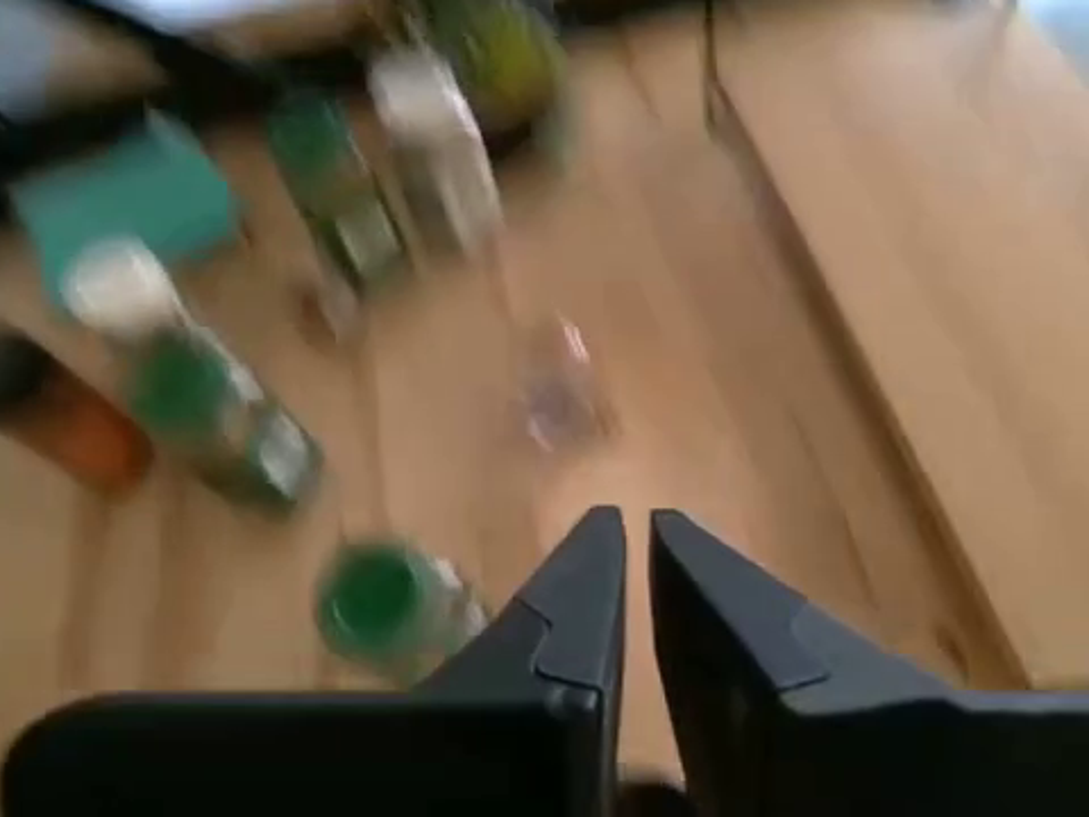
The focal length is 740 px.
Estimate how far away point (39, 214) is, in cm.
50.1
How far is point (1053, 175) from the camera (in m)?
0.39
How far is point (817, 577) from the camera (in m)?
0.34
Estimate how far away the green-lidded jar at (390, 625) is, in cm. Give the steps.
True size: about 4.2 cm
Edge pixels: (369, 667), (426, 557)
Size in the image = sqrt((426 - 369)^2 + (667 - 557)^2) = 124 px
Depth = focal length * true size / size in the image = 740 * 4.2 / 124 = 25.1 cm
